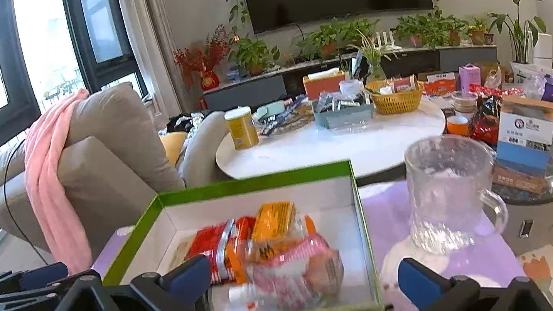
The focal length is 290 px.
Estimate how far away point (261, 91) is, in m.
2.17
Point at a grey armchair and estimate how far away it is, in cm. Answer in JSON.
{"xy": [113, 164], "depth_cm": 46.0}
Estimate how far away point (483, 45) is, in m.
1.96
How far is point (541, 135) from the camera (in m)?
0.46
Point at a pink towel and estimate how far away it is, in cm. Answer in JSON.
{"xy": [58, 219], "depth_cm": 38.8}
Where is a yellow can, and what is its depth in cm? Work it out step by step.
Location: (244, 136)
Opposite edges: (236, 108), (247, 148)
Span in pixels = sqrt((247 - 236)^2 + (148 - 108)^2) = 41 px
True span ≈ 13.2 cm
Depth = focal length * true span / span in pixels = 290 * 13.2 / 41 = 93.4 cm
